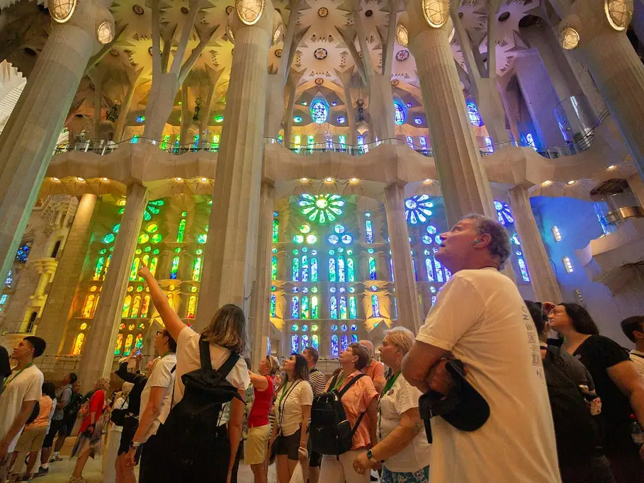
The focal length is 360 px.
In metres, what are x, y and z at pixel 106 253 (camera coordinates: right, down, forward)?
(-10.82, 0.58, 17.91)

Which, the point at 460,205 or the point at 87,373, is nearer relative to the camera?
the point at 460,205

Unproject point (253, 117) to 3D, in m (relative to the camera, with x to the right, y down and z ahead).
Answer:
(-1.86, -3.35, 9.75)

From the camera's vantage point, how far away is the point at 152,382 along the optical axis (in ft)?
8.28

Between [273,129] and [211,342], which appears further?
[273,129]

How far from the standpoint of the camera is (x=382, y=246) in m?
18.9

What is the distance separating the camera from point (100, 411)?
5429 millimetres

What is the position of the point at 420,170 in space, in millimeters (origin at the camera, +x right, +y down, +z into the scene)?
(3850, -2796, 14440)

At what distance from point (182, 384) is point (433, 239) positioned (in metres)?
19.0

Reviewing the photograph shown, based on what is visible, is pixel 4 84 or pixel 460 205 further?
pixel 4 84

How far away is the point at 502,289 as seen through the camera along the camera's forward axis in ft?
4.48

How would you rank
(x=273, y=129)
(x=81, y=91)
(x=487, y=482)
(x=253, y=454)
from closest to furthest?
(x=487, y=482), (x=253, y=454), (x=273, y=129), (x=81, y=91)

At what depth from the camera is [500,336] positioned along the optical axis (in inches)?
51.3

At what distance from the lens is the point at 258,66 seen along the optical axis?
411 inches

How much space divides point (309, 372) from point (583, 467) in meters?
2.77

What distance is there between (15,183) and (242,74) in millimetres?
6153

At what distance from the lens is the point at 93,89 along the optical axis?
1971 cm

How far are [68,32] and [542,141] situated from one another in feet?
62.9

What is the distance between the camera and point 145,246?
18582 millimetres

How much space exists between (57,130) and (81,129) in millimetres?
13980

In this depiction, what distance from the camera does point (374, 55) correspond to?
1967 centimetres

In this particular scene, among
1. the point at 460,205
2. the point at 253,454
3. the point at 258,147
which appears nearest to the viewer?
the point at 253,454

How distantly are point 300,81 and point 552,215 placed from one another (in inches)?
583
